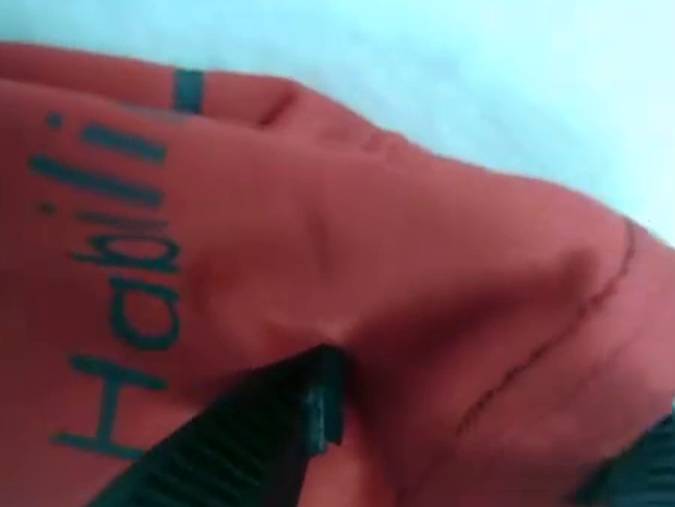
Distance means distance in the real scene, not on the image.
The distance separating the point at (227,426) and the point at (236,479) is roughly 1.2 centimeters.
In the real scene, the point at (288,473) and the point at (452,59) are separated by 7.0 centimeters, point to point.
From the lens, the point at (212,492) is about 9.2 centimeters away.
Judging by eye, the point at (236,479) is 9.5 centimeters from the camera.
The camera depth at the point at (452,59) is 10.6 centimeters.
